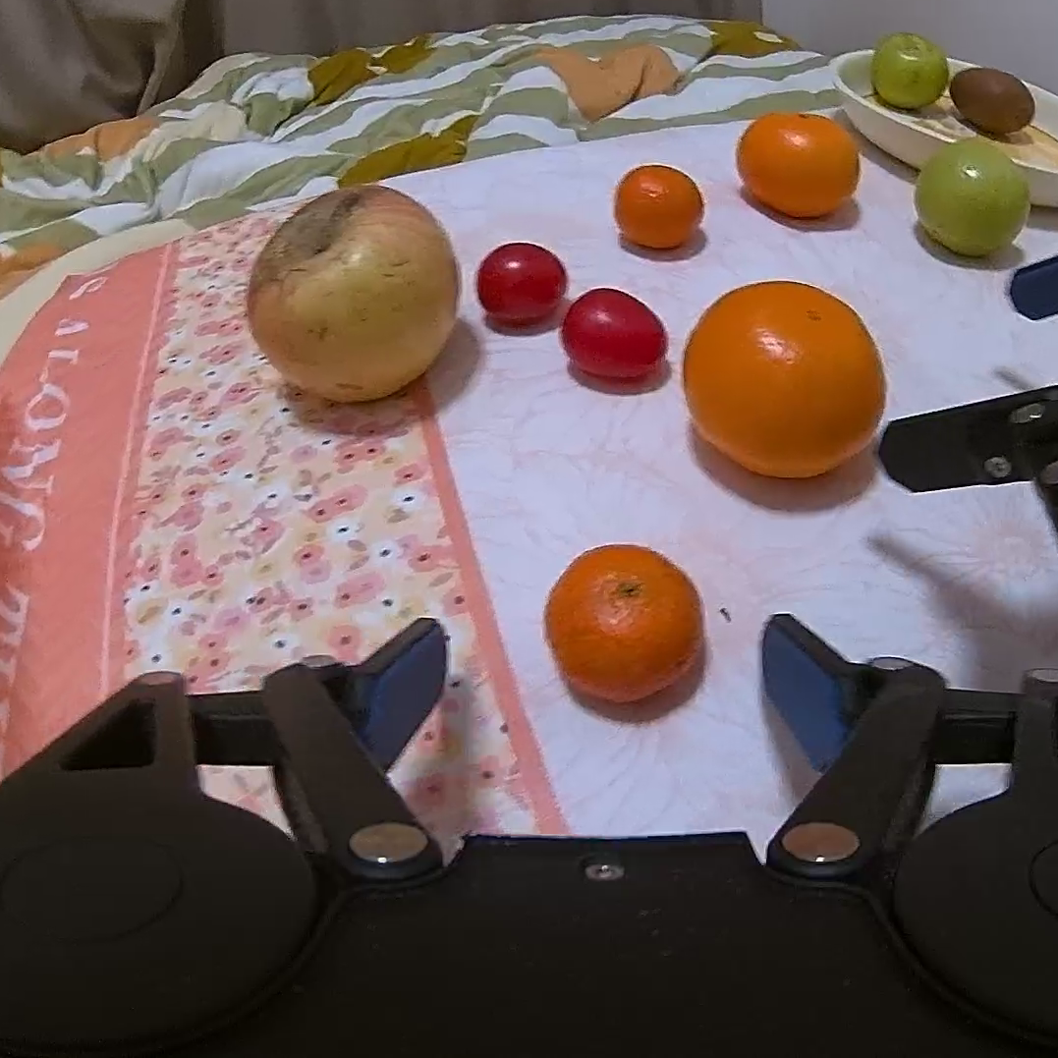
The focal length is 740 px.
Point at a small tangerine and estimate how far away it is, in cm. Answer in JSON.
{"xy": [624, 621], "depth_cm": 15.2}
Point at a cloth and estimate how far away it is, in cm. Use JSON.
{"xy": [508, 487], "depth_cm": 21.2}
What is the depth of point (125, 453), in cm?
22.5
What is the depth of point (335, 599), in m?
0.187
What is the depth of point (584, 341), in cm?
23.0
